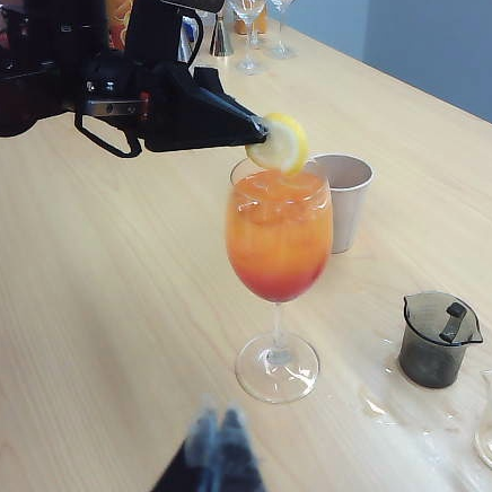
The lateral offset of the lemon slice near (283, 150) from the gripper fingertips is 1.3cm to the right.
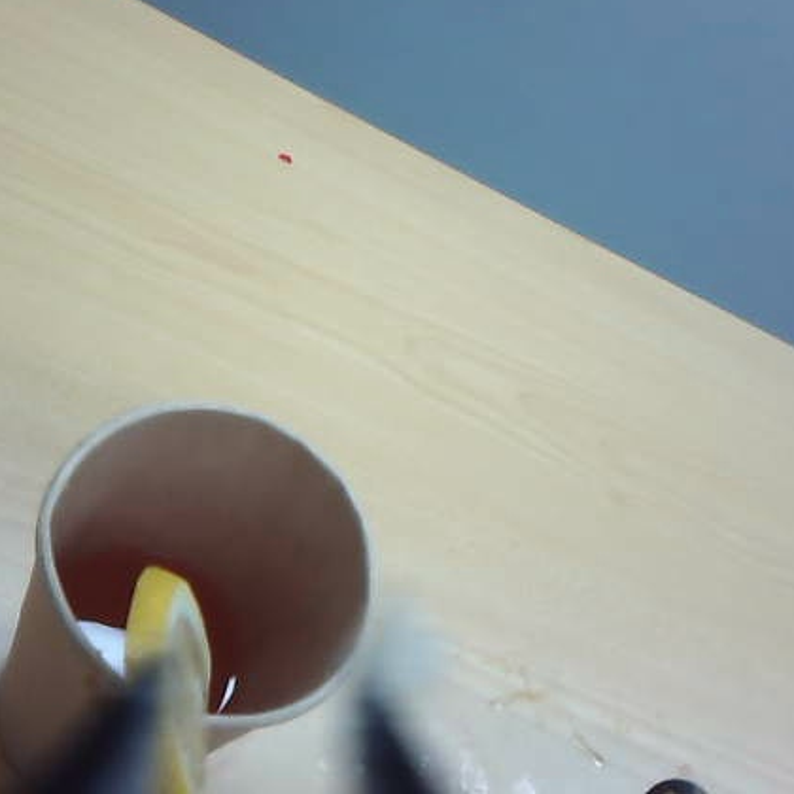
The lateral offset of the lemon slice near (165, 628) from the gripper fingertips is 2.0cm to the left.
